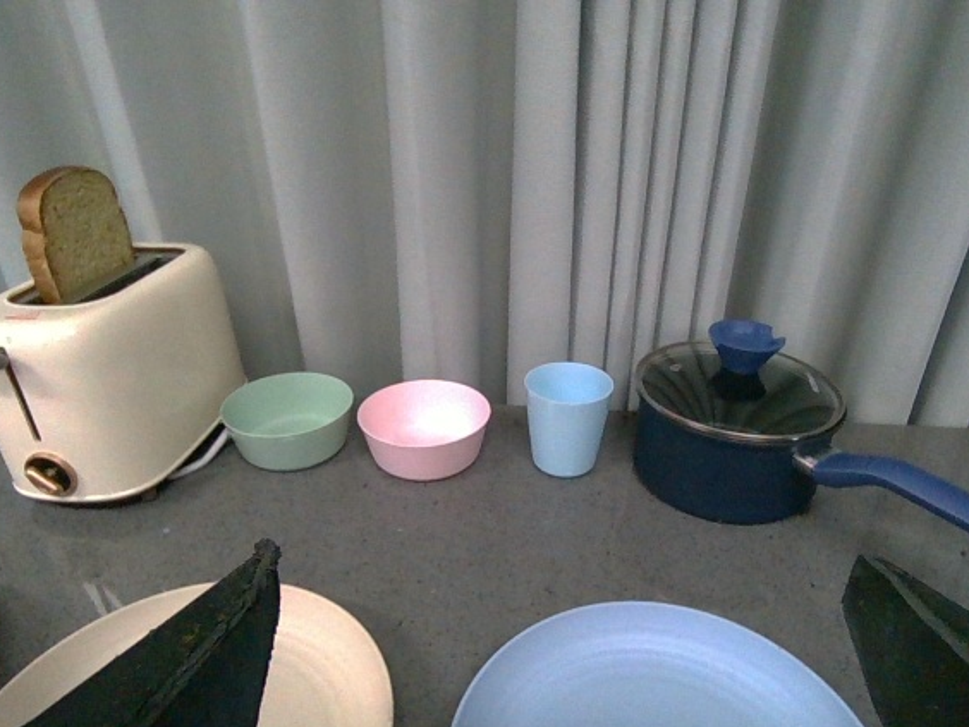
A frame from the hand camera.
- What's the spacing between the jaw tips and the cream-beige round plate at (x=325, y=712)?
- 13.0 in
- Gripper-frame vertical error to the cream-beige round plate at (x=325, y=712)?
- down by 10.3 in
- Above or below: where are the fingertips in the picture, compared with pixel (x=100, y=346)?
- below
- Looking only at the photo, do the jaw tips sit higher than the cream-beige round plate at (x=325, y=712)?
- yes
